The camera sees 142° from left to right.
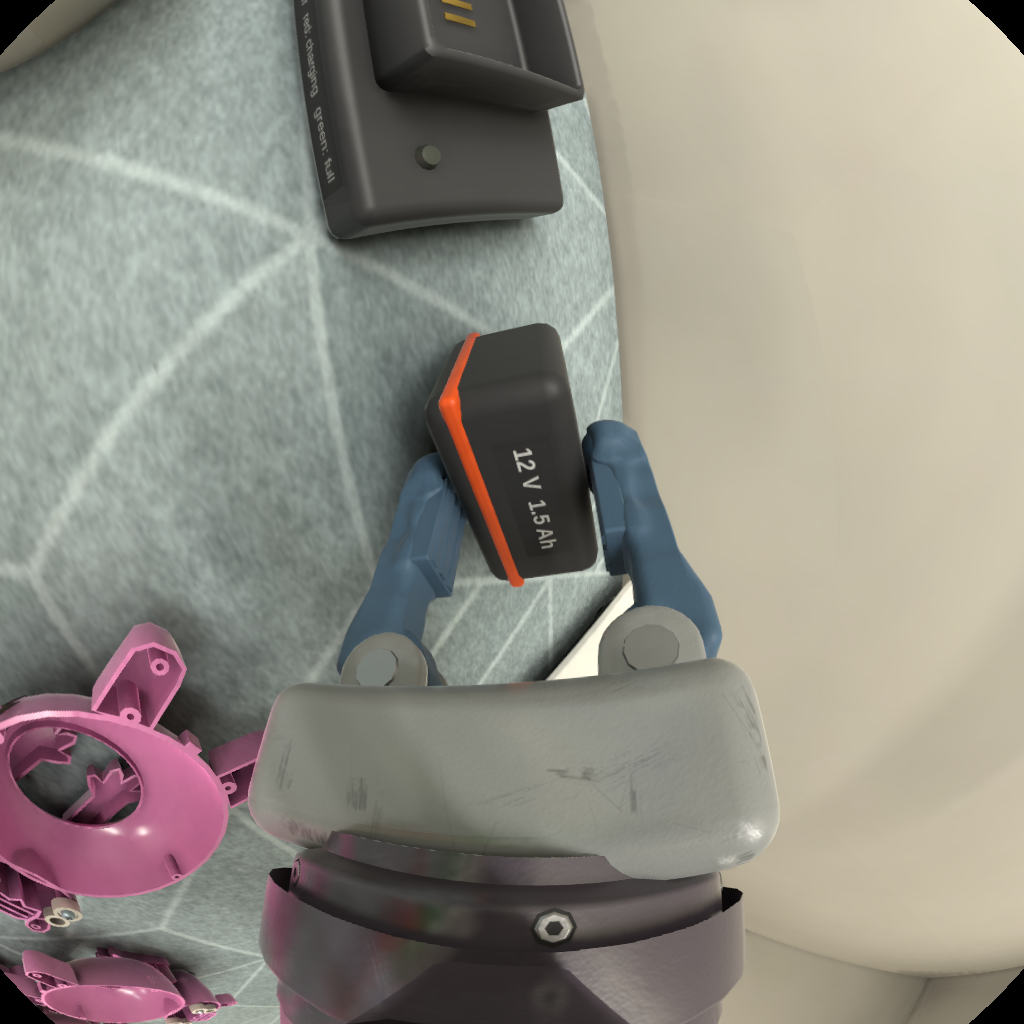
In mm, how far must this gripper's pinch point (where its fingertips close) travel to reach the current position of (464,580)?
69

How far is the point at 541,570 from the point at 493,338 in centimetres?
7.2

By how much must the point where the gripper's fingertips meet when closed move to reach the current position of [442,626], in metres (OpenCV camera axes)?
(-0.033, 0.061, 0.047)

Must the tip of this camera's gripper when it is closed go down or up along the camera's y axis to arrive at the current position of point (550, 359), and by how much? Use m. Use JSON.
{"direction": "up", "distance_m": 0.024}

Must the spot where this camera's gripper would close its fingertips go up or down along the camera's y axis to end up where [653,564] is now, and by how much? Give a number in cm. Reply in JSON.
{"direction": "down", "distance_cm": 2.3}

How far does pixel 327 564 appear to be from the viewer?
0.120m

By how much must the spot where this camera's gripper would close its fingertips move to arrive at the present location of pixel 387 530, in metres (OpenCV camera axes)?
(-0.045, 0.019, 0.012)

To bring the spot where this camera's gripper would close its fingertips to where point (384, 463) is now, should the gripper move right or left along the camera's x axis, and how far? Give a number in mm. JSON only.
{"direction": "left", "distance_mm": 44}

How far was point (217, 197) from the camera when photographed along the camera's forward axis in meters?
0.060

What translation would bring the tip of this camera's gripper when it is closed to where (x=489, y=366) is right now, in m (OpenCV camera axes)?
(-0.009, -0.024, -0.023)

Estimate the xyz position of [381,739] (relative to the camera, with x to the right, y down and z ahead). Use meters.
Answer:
(-0.017, 0.030, 0.046)

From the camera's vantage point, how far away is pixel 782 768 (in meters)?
0.318

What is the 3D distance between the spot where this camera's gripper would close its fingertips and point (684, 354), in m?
0.148

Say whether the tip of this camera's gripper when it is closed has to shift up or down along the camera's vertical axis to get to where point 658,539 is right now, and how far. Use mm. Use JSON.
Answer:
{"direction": "down", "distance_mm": 18}

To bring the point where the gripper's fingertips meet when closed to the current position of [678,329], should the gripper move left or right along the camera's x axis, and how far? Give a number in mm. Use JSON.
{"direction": "right", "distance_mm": 89}

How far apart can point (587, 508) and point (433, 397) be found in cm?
5.1

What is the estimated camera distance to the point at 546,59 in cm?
7.5

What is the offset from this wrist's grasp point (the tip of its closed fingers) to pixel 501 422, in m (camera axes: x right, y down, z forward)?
(-0.006, -0.008, -0.030)

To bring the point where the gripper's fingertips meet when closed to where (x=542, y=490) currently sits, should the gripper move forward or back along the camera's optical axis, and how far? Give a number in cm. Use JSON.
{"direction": "back", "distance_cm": 1.7}

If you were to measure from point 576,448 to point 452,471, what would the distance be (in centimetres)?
3.2
